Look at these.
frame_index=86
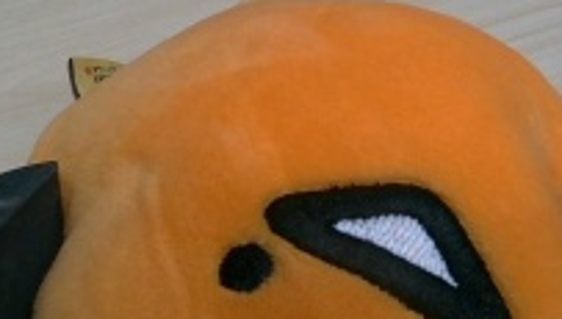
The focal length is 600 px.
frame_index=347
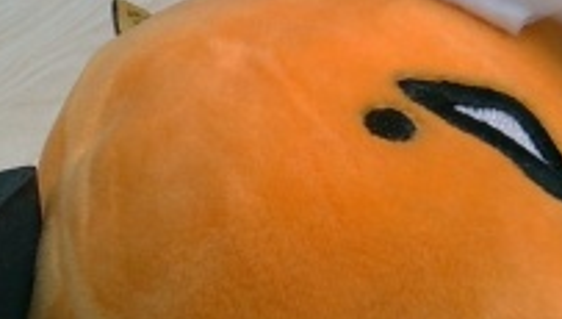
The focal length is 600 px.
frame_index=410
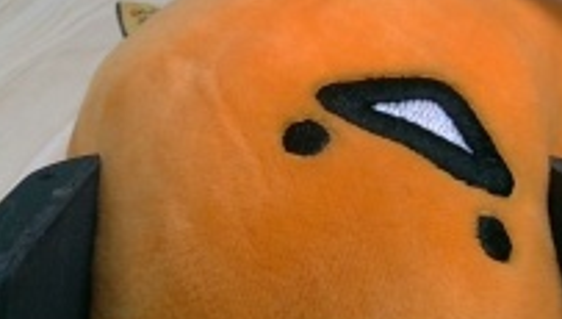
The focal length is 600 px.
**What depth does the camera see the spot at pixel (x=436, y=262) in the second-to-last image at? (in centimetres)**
6.9

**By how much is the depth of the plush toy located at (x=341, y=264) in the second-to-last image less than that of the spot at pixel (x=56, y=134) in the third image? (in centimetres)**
12.3

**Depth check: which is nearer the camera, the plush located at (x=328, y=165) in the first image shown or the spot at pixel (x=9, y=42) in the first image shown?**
plush located at (x=328, y=165) in the first image shown

